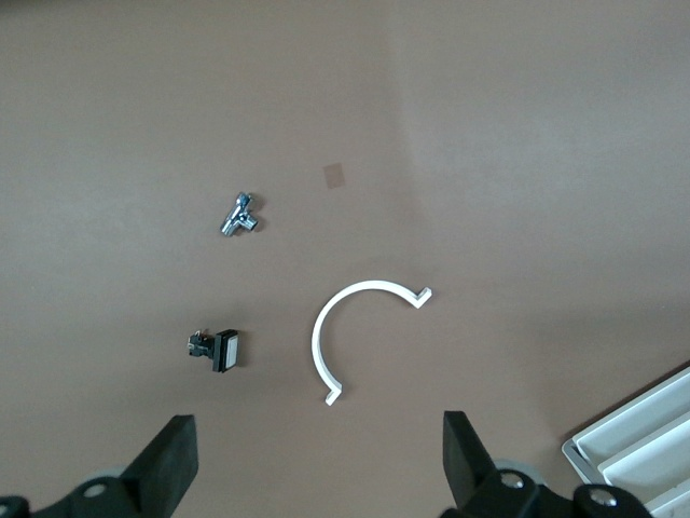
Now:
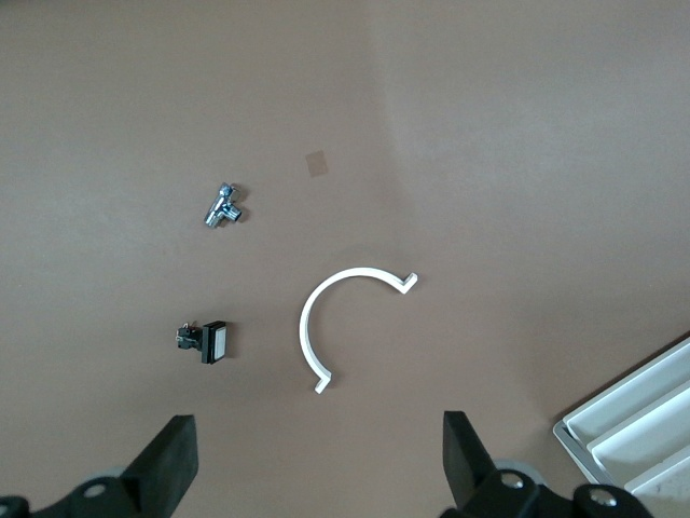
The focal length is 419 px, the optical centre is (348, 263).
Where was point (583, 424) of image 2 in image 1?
[594, 444]
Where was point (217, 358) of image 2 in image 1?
[228, 367]
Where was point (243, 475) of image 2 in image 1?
[249, 485]
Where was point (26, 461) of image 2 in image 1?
[32, 464]
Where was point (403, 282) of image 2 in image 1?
[417, 296]
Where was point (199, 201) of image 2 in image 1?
[216, 209]
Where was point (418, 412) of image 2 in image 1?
[428, 427]
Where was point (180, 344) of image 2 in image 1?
[191, 352]
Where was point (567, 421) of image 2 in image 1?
[577, 440]
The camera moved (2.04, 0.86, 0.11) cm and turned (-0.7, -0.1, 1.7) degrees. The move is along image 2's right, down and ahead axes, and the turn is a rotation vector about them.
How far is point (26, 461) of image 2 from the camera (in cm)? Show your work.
Match in image 1: (32, 464)
Lens distortion: small
Without the rotation = (32, 464) rotated by (0.7, 0.1, -1.7) degrees = (41, 467)
Disparity in x = 41 - 26 = 15 px
Pixels from centre = 41 - 348 = -307 px
Depth = (focal length * move right - pixels from centre * move ahead) / disparity = (419 * 2.04 - (-307) * 0.11) / 15 = (854.76 - (-33.77)) / 15 = 888.53 / 15 = 59.2 cm
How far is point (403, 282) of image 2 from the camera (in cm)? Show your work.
Match in image 1: (417, 296)
Lens distortion: small
Without the rotation = (417, 296) rotated by (0.7, 0.1, -1.7) degrees = (419, 289)
Disparity in x = 419 - 403 = 16 px
Pixels from centre = 419 - 348 = 71 px
Depth = (focal length * move right - pixels from centre * move ahead) / disparity = (419 * 2.04 - 71 * 0.11) / 16 = (854.76 - 7.81) / 16 = 846.95 / 16 = 52.9 cm
